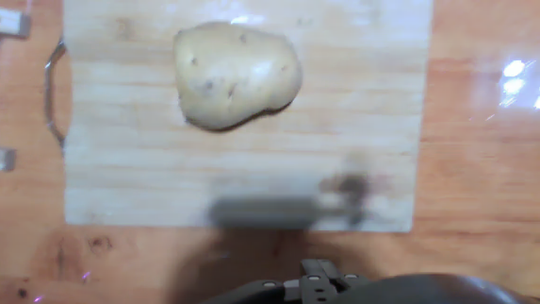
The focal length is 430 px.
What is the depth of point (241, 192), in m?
0.41
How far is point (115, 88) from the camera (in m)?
0.39
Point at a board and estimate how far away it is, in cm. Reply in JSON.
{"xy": [161, 174], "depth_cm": 40.4}
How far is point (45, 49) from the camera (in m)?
0.40
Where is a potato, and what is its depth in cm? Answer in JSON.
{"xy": [239, 76], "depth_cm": 33.3}
